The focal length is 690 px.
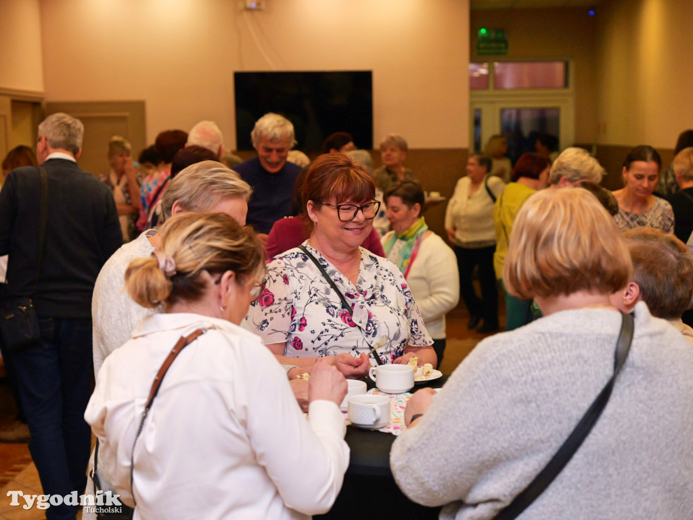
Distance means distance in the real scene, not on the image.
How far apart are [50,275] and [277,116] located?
1854 mm

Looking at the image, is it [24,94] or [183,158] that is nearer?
[183,158]

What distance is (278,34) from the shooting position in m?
7.91

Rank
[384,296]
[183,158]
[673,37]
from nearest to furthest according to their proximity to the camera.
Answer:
1. [384,296]
2. [183,158]
3. [673,37]

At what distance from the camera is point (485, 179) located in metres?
6.95

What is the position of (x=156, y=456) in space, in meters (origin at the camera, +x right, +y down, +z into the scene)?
(-0.36, 0.37, 1.32)

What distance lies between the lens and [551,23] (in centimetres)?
1041

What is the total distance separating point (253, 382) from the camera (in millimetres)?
1293

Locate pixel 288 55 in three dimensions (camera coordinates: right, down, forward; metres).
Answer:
(-0.66, -2.35, 7.94)

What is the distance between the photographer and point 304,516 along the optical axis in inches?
58.4

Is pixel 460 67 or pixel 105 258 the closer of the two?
pixel 105 258

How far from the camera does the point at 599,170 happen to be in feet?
13.3

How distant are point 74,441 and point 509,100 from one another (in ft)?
29.3

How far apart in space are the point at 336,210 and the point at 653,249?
1.02 meters

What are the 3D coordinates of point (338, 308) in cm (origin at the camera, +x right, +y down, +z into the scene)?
(-3, 16, 232)

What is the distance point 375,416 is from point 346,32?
22.7 feet

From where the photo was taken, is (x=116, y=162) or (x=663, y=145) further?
(x=663, y=145)

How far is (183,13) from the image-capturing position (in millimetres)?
7859

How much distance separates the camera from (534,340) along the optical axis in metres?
1.25

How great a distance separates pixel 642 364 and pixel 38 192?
2736 millimetres

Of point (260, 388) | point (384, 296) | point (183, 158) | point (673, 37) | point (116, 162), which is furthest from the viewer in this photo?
point (673, 37)

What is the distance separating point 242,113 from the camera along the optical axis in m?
7.89

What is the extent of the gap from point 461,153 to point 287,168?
412 cm
